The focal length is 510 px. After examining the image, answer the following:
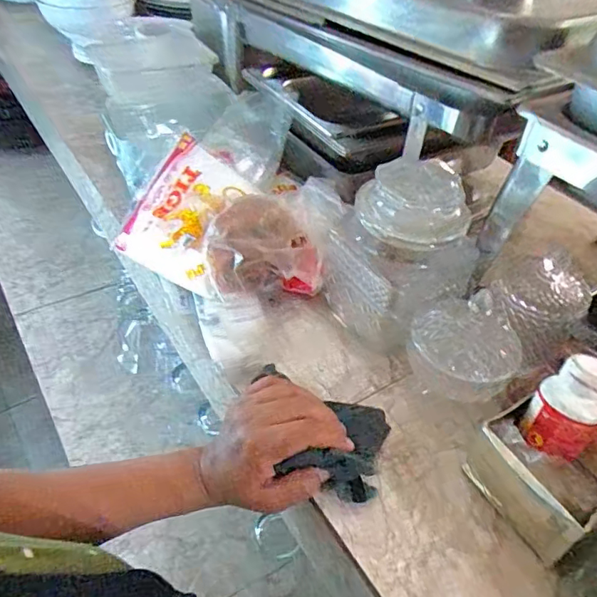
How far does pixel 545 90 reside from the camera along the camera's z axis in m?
0.421

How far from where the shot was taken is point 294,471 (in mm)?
391

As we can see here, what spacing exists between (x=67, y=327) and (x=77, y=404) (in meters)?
0.175

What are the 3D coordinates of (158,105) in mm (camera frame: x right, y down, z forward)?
(-200, -276, 725)

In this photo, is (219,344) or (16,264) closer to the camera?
(219,344)

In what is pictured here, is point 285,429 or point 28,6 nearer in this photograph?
point 285,429

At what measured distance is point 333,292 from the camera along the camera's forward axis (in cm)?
52.1

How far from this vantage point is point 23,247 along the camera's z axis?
1089mm

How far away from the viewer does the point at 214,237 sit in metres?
0.515

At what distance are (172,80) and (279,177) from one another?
0.239m

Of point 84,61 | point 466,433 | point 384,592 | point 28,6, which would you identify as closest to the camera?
point 384,592

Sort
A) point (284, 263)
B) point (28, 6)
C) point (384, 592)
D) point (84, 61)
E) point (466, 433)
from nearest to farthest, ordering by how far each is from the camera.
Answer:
point (384, 592)
point (466, 433)
point (284, 263)
point (84, 61)
point (28, 6)

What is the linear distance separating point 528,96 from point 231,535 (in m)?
0.593

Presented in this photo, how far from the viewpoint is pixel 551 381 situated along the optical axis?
1.256 feet

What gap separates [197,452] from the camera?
441mm

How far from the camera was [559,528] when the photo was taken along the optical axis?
0.339 m

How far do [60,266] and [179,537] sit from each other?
617 mm

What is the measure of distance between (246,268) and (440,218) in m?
0.191

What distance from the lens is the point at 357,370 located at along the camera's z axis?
48.7 cm

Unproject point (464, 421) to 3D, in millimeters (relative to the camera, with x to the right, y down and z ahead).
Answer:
(147, 108, 449)

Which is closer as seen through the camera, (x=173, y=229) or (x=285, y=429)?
(x=285, y=429)

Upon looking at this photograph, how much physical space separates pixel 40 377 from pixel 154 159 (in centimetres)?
41.4

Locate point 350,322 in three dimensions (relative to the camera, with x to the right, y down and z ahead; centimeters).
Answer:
(5.2, 2.4, 50.9)
